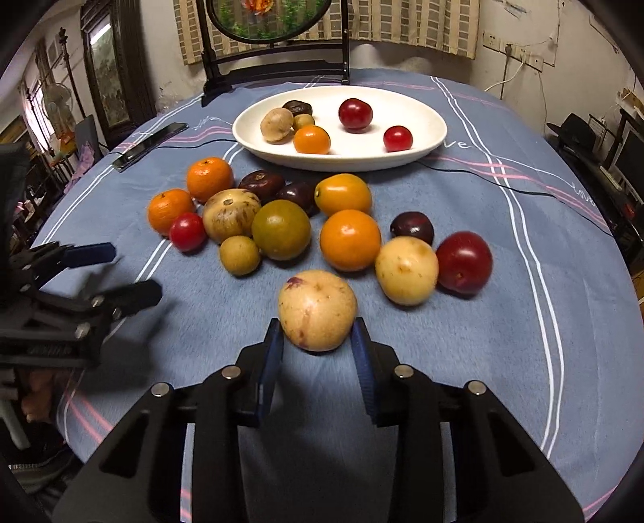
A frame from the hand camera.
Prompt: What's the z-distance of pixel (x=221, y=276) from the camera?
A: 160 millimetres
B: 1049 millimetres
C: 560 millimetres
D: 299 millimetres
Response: A: 160 millimetres

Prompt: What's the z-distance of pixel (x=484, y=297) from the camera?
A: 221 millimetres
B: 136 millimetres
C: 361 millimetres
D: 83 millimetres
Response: B: 136 millimetres

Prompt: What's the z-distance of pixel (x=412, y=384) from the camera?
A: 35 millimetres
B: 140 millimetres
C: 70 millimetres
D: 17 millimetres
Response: C: 70 millimetres

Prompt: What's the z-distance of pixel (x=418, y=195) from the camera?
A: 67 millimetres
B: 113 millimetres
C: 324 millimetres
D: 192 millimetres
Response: D: 192 millimetres

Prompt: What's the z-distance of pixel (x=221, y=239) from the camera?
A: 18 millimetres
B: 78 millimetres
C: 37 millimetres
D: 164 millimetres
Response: D: 164 millimetres

